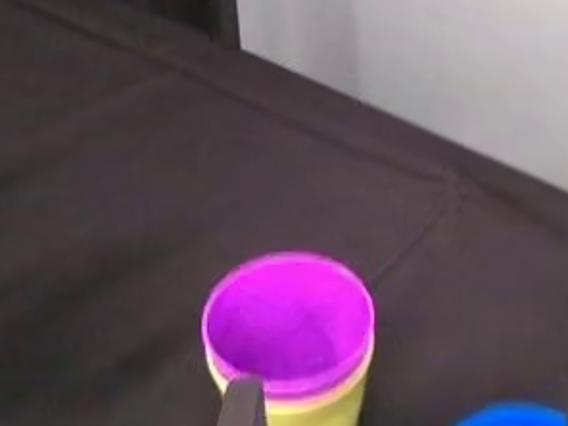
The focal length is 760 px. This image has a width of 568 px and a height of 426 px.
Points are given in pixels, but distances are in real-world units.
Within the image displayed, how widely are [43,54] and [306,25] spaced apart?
1.345ft

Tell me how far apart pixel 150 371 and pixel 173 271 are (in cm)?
6.8

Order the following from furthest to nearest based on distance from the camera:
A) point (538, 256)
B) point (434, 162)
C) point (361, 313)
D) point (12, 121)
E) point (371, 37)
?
point (371, 37)
point (12, 121)
point (434, 162)
point (538, 256)
point (361, 313)

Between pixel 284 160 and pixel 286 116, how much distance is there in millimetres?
51

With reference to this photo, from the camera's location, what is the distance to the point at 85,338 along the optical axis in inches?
16.06

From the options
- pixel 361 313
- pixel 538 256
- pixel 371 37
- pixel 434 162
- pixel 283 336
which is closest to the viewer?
pixel 361 313

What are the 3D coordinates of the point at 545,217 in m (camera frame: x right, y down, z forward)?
(0.160, 0.003, 0.450)

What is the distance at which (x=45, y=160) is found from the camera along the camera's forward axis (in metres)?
0.526

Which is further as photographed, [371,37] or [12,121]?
[371,37]

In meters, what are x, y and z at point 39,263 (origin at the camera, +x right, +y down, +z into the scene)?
(-0.138, 0.028, 0.451)

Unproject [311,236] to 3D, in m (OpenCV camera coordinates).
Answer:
(0.017, 0.014, 0.454)

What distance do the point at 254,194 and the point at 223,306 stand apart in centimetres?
19.2

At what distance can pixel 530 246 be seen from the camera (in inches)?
17.04

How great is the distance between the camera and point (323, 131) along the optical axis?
1.750 ft

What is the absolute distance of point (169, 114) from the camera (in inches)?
22.00

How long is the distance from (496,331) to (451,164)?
0.141 meters

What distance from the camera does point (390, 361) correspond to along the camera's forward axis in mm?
382

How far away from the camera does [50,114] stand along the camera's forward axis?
1.860 feet

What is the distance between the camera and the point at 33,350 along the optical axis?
40.4 cm

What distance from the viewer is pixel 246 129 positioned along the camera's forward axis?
539 millimetres

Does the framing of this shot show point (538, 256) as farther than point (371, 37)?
No

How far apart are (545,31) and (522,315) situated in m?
0.413

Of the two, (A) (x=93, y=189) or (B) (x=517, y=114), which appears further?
(B) (x=517, y=114)
